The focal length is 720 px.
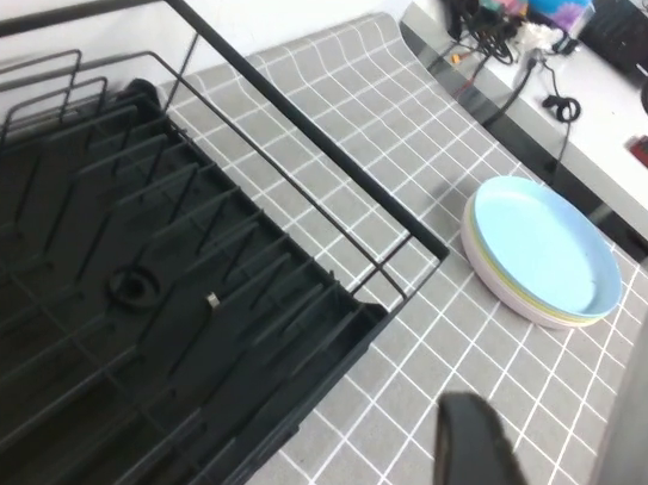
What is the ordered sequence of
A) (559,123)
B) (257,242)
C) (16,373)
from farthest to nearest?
(559,123) > (257,242) > (16,373)

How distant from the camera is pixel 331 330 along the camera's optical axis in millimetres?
601

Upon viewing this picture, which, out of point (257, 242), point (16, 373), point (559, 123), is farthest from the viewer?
point (559, 123)

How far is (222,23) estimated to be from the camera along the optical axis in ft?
2.396

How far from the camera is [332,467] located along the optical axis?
0.525m

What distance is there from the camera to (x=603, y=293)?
830 mm

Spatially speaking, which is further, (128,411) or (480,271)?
(480,271)

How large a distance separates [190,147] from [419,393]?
0.304 m

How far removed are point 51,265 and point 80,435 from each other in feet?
0.433

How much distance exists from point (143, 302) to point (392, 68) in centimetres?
61.1

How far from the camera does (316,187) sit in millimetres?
745

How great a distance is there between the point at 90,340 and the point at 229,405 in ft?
0.350

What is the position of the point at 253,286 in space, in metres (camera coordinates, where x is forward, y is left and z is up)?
(0.593, 0.058, -0.037)

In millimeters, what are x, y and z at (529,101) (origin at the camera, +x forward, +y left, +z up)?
(1029, -287, 197)

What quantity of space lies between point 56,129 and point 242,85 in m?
0.264

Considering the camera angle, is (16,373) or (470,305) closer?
(16,373)

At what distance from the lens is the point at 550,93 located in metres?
1.085

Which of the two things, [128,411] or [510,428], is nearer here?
[128,411]

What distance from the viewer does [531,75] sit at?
1092mm

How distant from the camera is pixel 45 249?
512 millimetres

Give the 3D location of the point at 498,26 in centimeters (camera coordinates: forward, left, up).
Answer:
(106.0, -25.0, 31.0)

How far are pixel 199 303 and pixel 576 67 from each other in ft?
2.958

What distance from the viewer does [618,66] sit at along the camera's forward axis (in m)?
1.256
